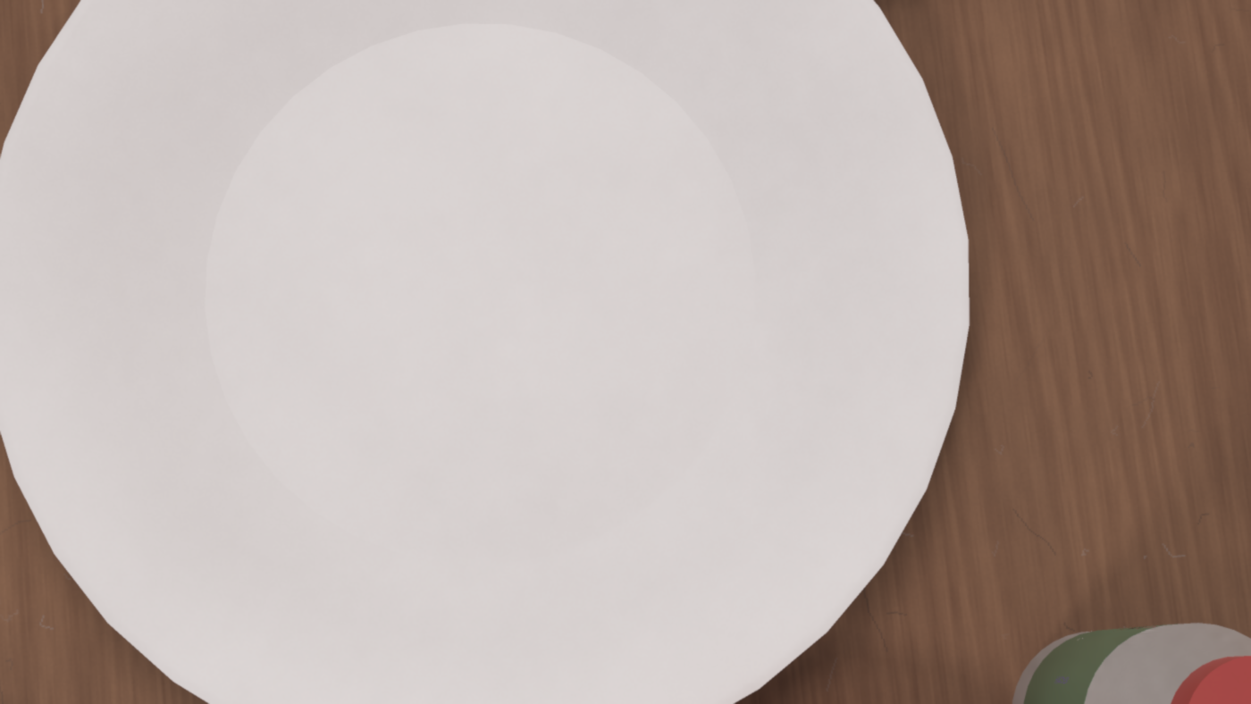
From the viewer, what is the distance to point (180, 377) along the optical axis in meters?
0.545

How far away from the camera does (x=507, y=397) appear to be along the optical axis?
1.797 ft

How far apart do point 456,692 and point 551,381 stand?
0.085 m

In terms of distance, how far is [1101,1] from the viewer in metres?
0.571

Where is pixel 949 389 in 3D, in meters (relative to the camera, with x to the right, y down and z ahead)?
(0.083, 0.009, 0.530)

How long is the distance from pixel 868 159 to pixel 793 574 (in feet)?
0.364

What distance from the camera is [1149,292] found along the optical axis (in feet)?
1.832

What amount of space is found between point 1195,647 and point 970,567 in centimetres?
11.4

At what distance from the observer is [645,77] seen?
22.11 inches

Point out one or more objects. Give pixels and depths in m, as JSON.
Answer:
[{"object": "plate", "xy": [477, 337], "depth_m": 0.550}]

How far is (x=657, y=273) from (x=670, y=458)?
50mm

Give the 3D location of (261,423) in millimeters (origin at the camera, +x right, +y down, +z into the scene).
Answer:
(-96, 19, 546)

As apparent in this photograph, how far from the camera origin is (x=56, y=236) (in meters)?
0.539

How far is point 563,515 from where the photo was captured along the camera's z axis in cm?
54.3

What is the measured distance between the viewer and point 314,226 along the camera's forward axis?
0.554 meters
